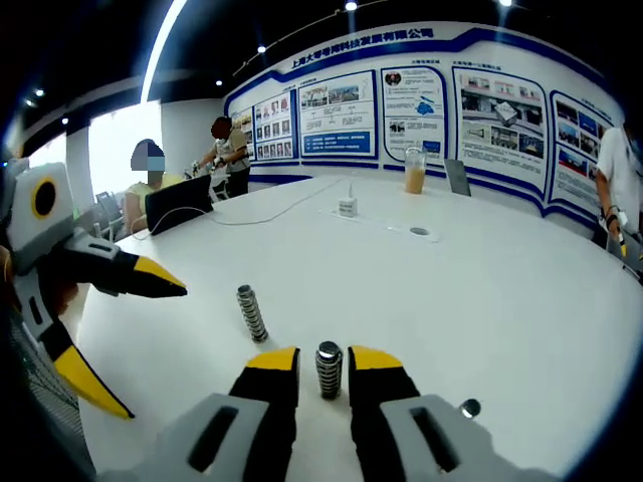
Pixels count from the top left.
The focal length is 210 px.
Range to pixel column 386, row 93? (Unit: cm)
Close to 170 cm.
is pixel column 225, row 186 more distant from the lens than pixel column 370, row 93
yes
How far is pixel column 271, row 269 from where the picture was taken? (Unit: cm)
Around 29 cm.
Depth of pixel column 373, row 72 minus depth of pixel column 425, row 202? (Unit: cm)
104 cm behind.
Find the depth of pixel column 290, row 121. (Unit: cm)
Depth: 266 cm.
